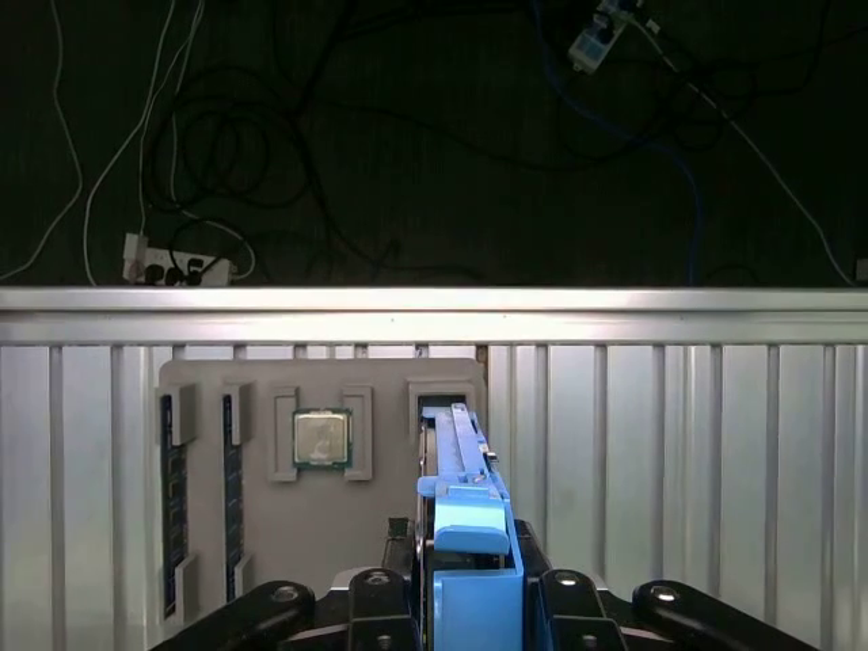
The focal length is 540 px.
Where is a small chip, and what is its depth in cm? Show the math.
Pixel: (320, 427)
Endpoints: (322, 410), (322, 467)
Size in pixels = 467 - 410 = 57 px
Actual size: about 3.6 cm
Distance = focal length * actual size / size in pixels = 540 * 3.6 / 57 = 34.1 cm
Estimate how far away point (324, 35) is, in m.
1.173
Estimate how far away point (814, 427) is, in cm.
36.5
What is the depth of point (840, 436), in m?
0.366
